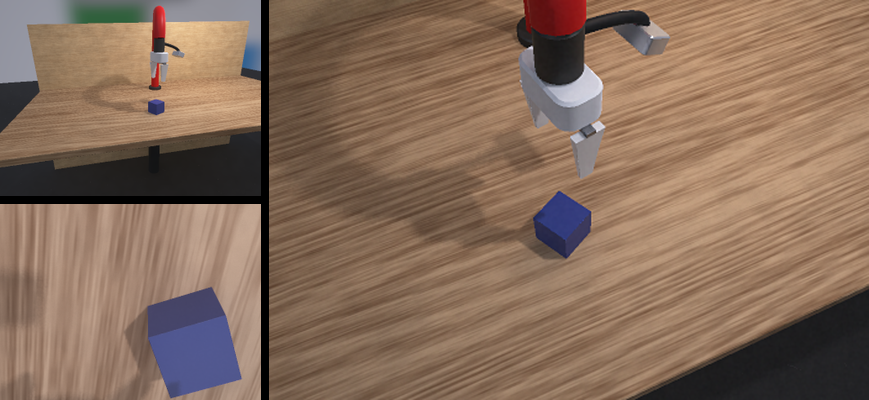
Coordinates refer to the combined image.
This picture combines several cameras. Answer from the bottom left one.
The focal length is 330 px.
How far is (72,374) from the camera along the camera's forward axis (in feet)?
1.045

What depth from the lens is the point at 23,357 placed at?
1.028ft

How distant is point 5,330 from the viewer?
0.303m

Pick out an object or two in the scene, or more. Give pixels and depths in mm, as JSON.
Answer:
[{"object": "block", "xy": [192, 342], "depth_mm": 235}]

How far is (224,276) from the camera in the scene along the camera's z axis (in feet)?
0.898

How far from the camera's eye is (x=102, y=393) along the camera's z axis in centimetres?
32.6

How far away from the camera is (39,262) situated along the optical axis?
277 mm
